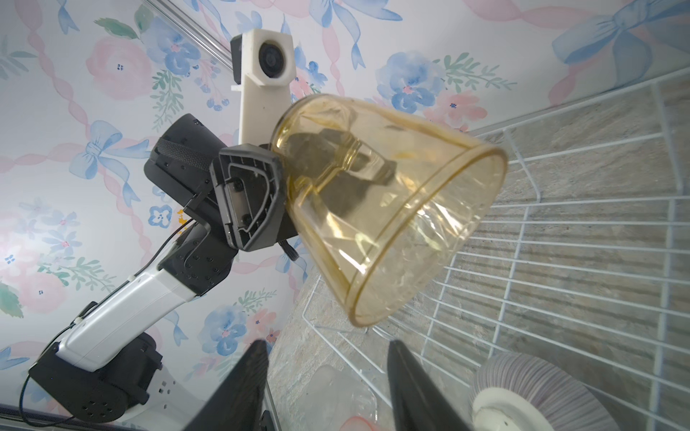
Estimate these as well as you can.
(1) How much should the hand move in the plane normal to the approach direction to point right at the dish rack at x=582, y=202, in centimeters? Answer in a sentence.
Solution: In the gripper frame, pointing the fingers straight at the dish rack at x=582, y=202 calls for a shift of 31.2 centimetres right and 3.0 centimetres down.
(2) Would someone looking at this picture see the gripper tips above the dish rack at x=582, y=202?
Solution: No.
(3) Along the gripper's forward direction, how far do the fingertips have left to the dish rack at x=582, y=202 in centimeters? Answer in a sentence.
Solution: The axial distance from the jaws to the dish rack at x=582, y=202 is 20.2 centimetres.
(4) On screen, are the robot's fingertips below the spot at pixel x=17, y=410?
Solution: No.
